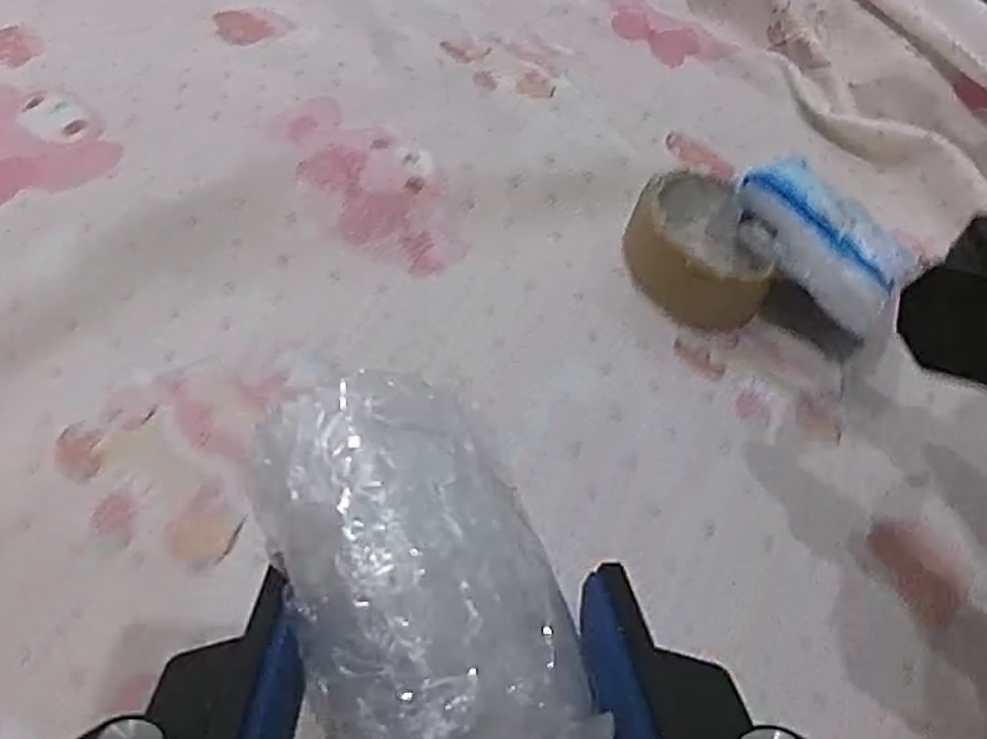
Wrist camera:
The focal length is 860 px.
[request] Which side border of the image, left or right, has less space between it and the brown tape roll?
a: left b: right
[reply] b
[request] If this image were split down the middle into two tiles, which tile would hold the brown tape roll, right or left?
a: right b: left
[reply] a
